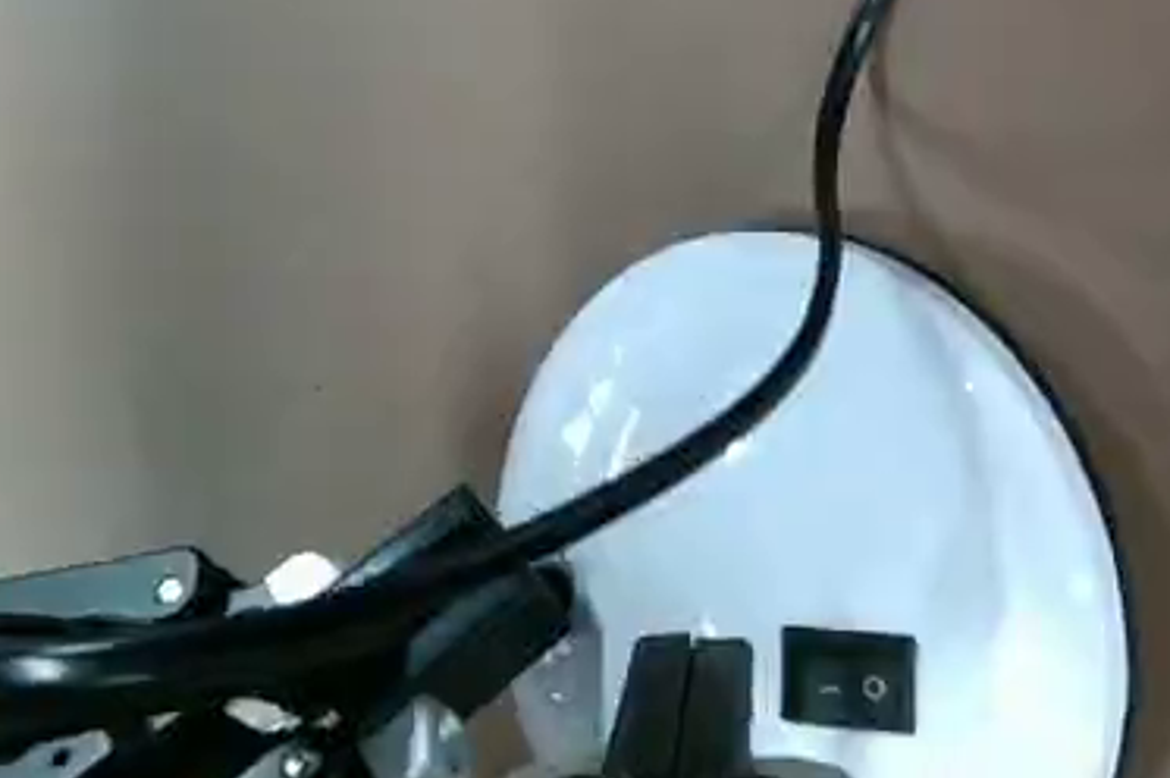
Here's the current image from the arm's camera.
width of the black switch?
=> 17 mm, roughly.
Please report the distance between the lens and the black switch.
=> Maybe 214 mm.
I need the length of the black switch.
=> I make the black switch about 25 mm.
